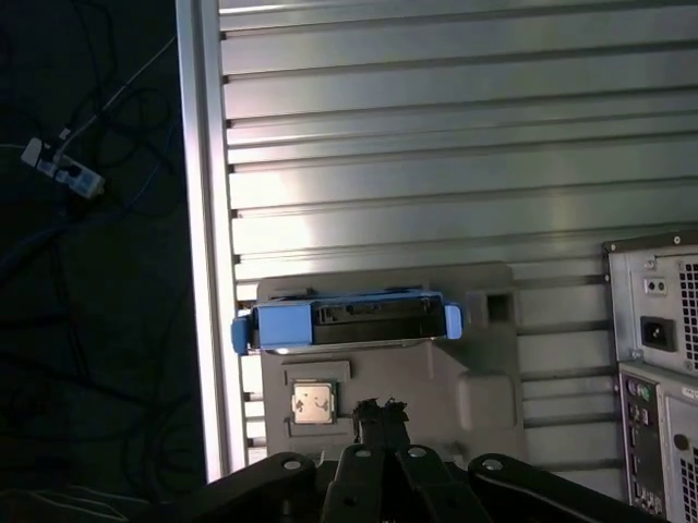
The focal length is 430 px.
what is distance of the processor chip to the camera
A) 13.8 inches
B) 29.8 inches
A
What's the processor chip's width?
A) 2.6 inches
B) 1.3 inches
B
